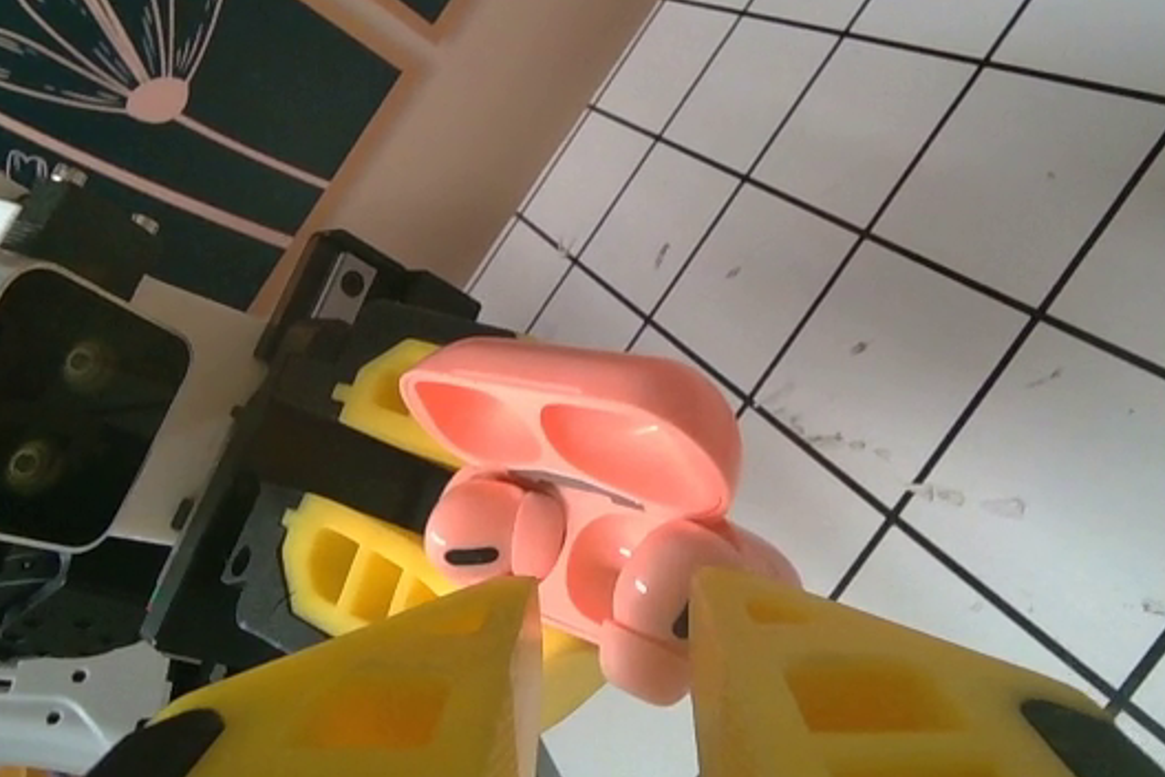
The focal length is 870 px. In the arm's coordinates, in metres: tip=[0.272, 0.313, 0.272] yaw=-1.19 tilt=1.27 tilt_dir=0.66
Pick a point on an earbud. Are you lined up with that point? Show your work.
Earbud: pixel (493, 528)
Where the gripper would land if lowered vertically: (664, 635)
Offset right in the picture ≈ -0.031 m
Offset up in the picture ≈ 0.022 m
Picture right, in the arm's axes = (cos(yaw), sin(yaw)) = (cos(-1.19), sin(-1.19)) = (0.372, -0.928)
Picture up, in the arm's axes = (-sin(yaw), cos(yaw)) = (0.928, 0.372)
Move = offset right × picture right + offset up × picture up = -0.031 × (0.372, -0.928) + 0.022 × (0.928, 0.372) = (0.009, 0.037) m
Target = tip + move = (0.272, 0.313) + (0.009, 0.037) = (0.281, 0.350) m
Distance to move = √(0.009² + 0.037²) = 0.038 m
Lined up (within 0.02 m)? 0.038 ≥ 0.02, so no
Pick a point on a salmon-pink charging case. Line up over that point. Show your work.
Salmon-pink charging case: pixel (596, 482)
Where the gripper would land if lowered vertically: (664, 635)
Offset right in the picture ≈ -0.013 m
Offset up in the picture ≈ 0.025 m
Picture right, in the arm's axes = (cos(yaw), sin(yaw)) = (cos(-1.19), sin(-1.19)) = (0.372, -0.928)
Picture up, in the arm's axes = (-sin(yaw), cos(yaw)) = (0.928, 0.372)
Move = offset right × picture right + offset up × picture up = -0.013 × (0.372, -0.928) + 0.025 × (0.928, 0.372) = (0.018, 0.021) m
Target = tip + move = (0.272, 0.313) + (0.018, 0.021) = (0.290, 0.334) m
Distance to move = √(0.018² + 0.021²) = 0.028 m
Lined up to begin with (within 0.02 m)? 0.028 ≥ 0.02, so no
